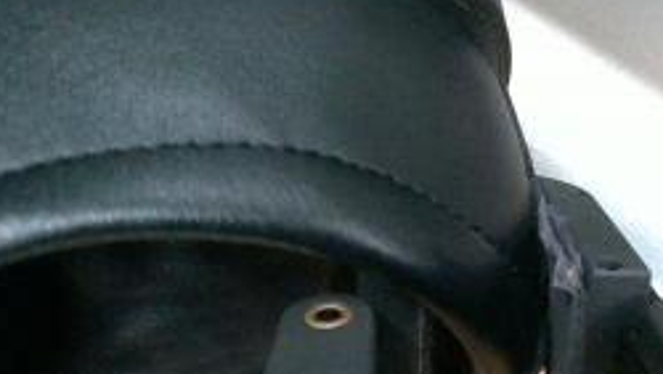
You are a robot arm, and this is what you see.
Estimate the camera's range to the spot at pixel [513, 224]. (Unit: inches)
3.2 inches

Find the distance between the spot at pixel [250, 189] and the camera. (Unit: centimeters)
6.8 centimeters

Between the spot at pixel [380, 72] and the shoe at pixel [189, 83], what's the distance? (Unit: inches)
1.0 inches

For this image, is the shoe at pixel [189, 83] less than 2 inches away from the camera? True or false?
false

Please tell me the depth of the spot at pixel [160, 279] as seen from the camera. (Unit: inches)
5.9 inches

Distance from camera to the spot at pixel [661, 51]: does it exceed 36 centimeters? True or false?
false

